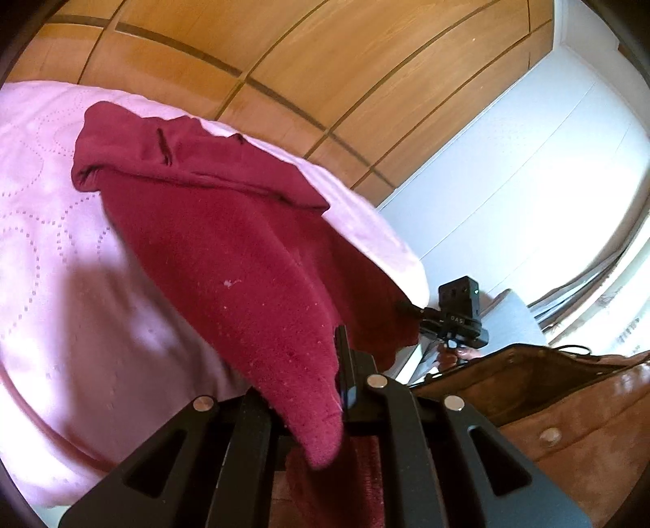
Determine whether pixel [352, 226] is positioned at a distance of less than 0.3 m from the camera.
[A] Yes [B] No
B
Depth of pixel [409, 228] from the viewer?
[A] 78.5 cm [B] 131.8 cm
B
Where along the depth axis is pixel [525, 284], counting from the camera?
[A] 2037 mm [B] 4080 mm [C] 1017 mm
C
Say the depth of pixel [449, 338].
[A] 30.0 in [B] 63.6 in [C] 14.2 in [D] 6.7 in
C
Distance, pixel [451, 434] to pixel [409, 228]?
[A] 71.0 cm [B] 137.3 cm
B
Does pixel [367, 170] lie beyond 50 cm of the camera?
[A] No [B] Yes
B
